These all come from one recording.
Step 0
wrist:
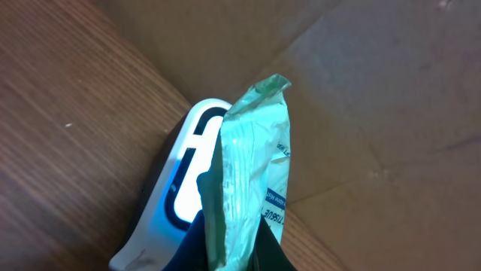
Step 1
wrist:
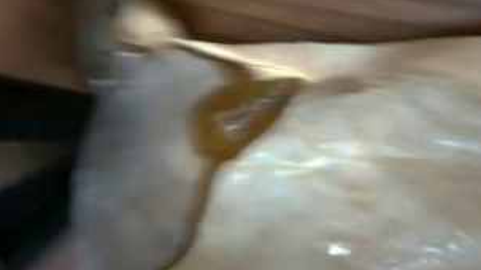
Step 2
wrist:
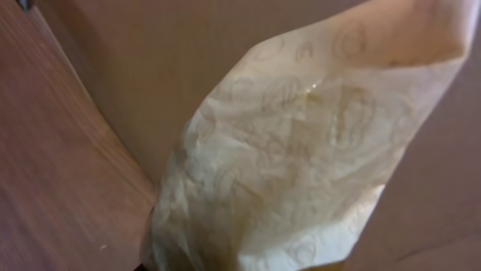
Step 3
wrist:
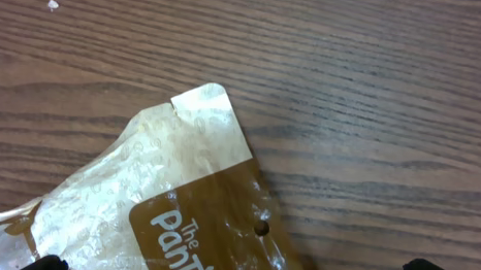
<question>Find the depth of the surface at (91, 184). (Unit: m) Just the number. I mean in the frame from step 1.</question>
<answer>0.156</answer>
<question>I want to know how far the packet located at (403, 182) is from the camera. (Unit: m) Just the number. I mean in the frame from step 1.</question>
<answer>0.109</answer>
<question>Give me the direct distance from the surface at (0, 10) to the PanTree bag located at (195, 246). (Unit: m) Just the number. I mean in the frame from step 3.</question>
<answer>0.178</answer>
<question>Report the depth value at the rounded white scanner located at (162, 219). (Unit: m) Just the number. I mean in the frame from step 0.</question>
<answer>0.140</answer>
